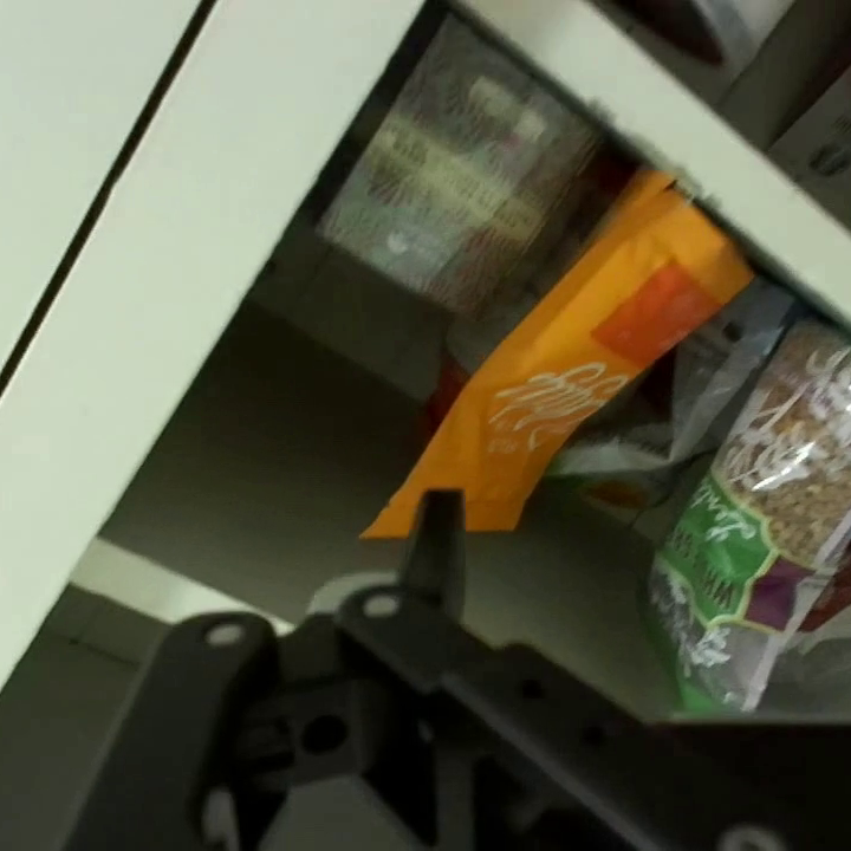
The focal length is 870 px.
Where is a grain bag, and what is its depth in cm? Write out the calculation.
Location: (781, 473)
Endpoints: (699, 481), (834, 564)
Size in the image = √((834 - 699)² + (564 - 481)²) = 158 px
Actual size ≈ 7.3 cm
Depth = focal length · actual size / size in the image = 870 · 7.3 / 158 = 40.2 cm
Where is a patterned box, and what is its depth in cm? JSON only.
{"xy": [463, 166], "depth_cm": 32.8}
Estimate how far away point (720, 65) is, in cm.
30.7
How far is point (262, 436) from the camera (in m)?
0.43
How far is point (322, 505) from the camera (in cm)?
42.0
